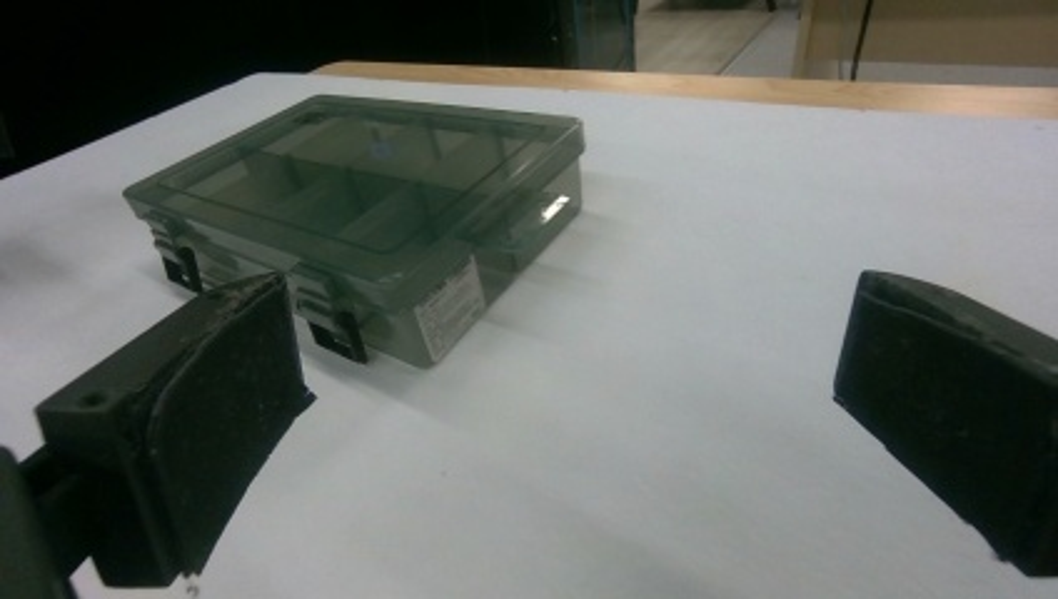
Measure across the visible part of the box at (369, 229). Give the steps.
Physical span ~ 20.5 cm
Endpoints: (134, 209), (544, 245)
Span in the image = sqrt((544 - 134)**2 + (245 - 209)**2) = 412 px
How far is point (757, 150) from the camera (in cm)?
30.2
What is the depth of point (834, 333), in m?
0.19
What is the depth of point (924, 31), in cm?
118.7
